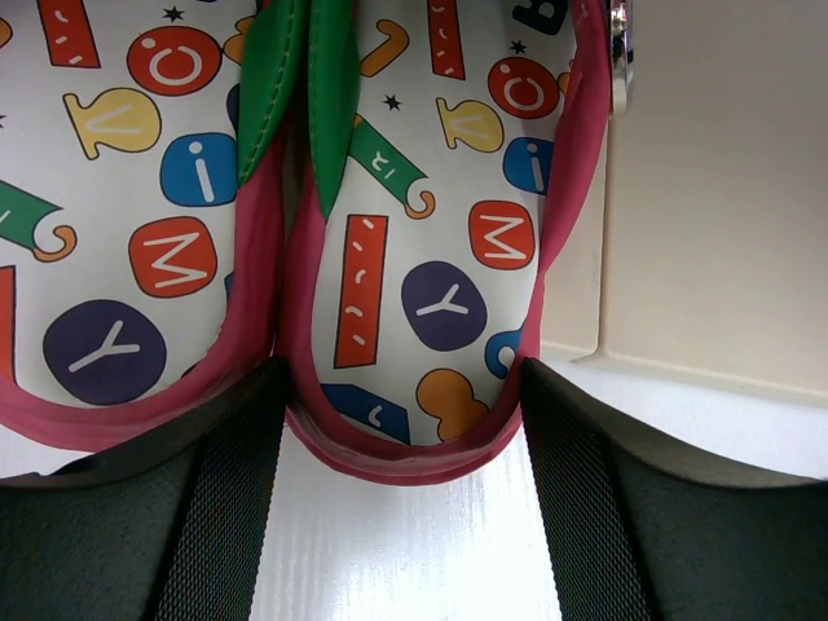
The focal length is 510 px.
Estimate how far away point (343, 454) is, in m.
0.137
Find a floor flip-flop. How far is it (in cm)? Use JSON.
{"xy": [142, 214], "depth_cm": 13.1}
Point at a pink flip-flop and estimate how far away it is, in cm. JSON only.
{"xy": [461, 113], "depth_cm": 16.4}
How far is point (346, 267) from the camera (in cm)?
14.0
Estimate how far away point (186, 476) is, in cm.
8.2
